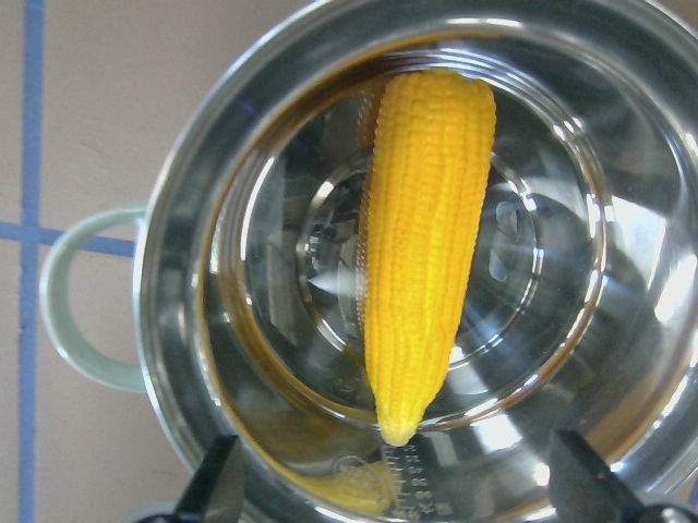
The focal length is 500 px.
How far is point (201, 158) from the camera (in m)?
0.16
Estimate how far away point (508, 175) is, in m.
0.27
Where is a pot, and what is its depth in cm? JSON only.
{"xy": [575, 340], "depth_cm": 26.3}
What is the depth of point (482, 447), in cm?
26.1
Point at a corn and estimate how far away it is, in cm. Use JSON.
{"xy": [434, 128], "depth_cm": 20.2}
